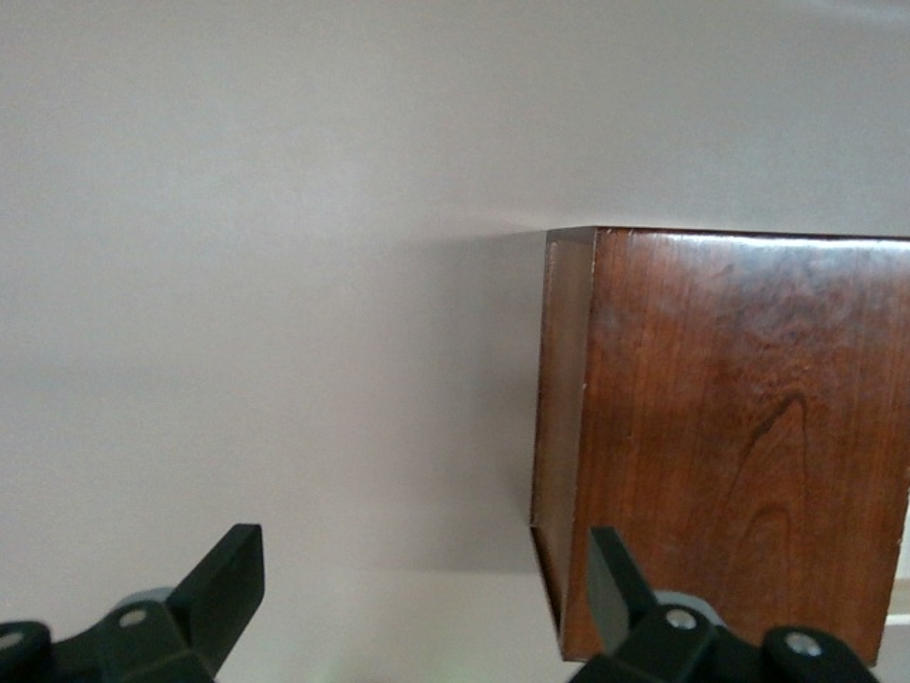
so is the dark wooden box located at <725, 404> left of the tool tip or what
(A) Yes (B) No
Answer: B
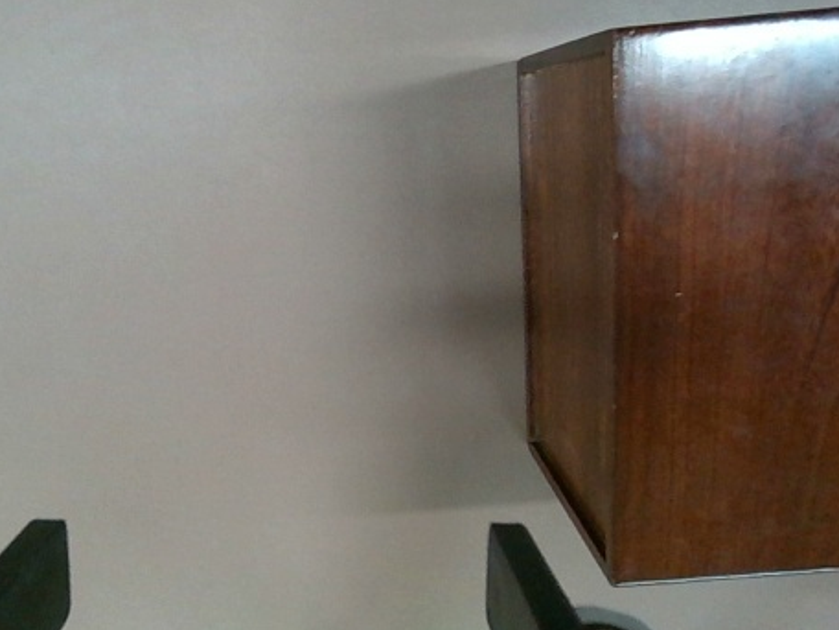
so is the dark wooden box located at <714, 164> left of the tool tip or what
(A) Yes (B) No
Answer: B
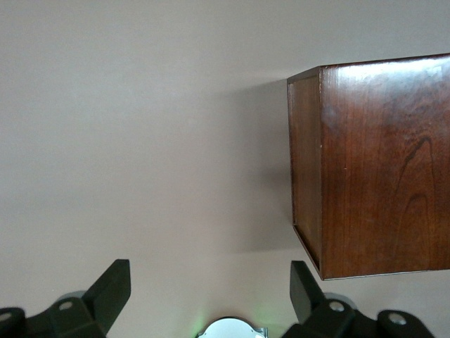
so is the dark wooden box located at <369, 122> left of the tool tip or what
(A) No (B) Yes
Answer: A
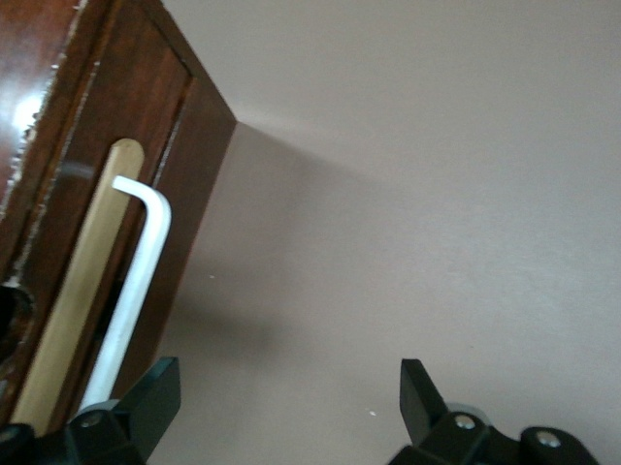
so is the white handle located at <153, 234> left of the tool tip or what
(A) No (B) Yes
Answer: B
